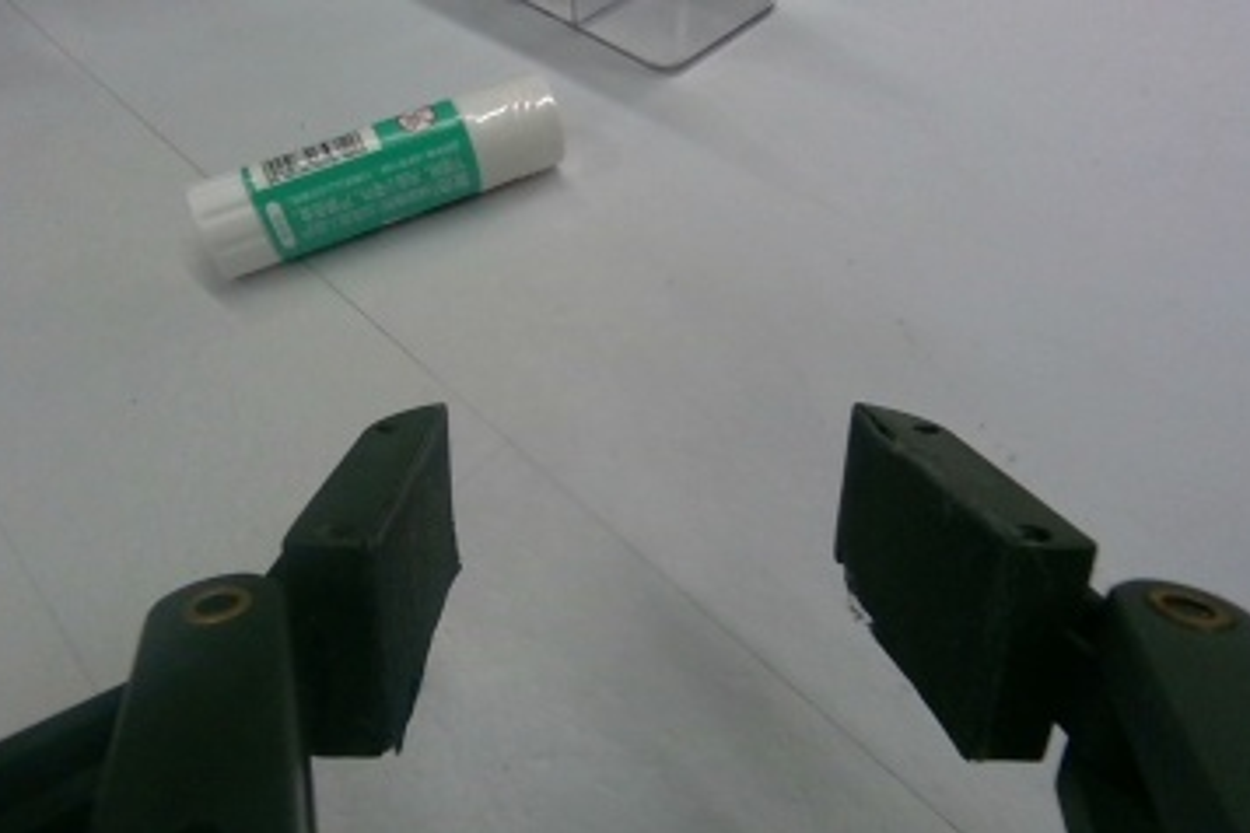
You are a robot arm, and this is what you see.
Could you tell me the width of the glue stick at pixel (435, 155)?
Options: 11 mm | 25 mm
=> 25 mm
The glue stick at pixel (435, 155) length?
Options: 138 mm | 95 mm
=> 95 mm
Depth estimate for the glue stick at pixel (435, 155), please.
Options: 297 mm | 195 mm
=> 195 mm
